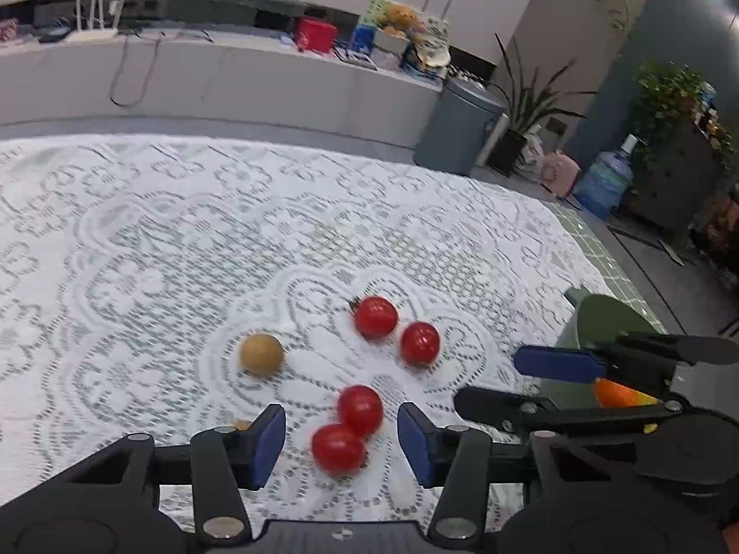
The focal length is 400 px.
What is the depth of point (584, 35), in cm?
142.5
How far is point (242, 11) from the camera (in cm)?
123.2
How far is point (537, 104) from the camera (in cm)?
156.4
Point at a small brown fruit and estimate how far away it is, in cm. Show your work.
Location: (260, 353)
Edges: (239, 355), (283, 355)
Size in the image = 283 − 239 = 44 px
True size ≈ 2.8 cm
Distance from the camera = focal length × true size / size in the image = 400 × 2.8 / 44 = 25.5 cm
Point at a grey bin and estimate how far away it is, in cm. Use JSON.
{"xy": [467, 113], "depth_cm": 129.9}
